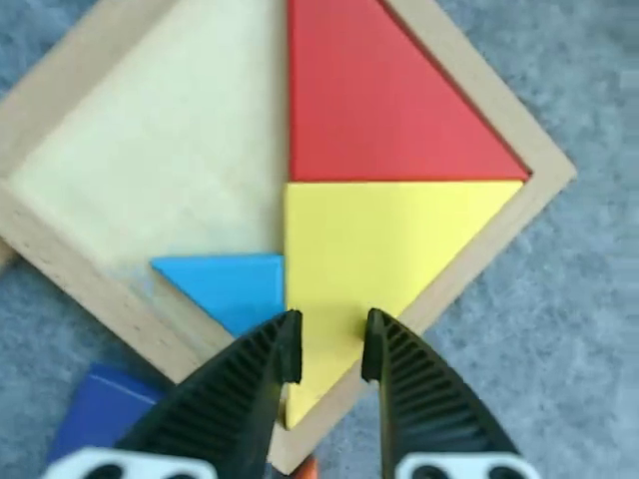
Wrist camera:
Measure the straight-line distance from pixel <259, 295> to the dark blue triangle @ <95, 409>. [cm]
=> 5.5
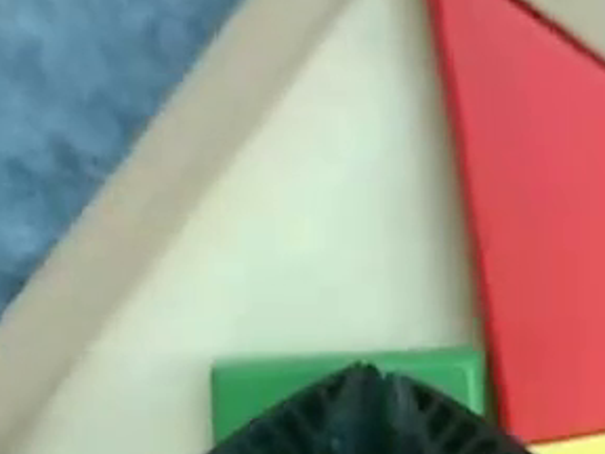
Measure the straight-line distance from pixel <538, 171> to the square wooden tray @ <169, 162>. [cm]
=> 5.0
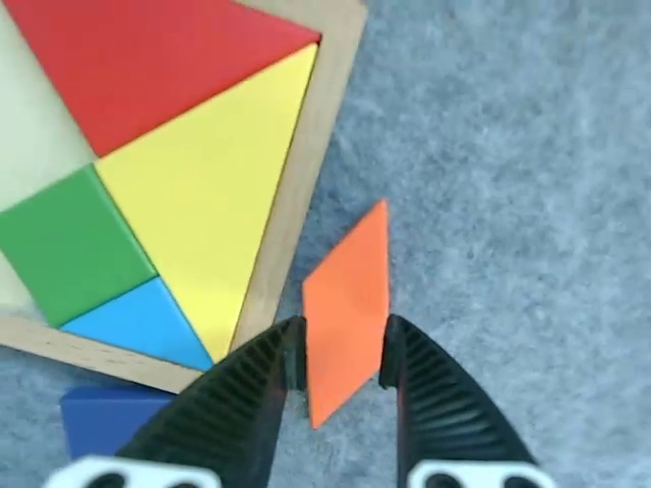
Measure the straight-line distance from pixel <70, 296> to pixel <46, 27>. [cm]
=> 7.3
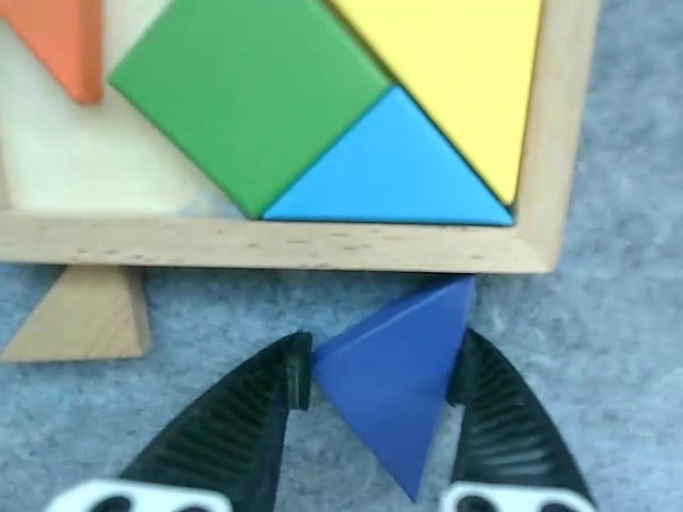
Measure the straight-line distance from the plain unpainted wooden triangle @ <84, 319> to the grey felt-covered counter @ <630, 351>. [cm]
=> 12.2
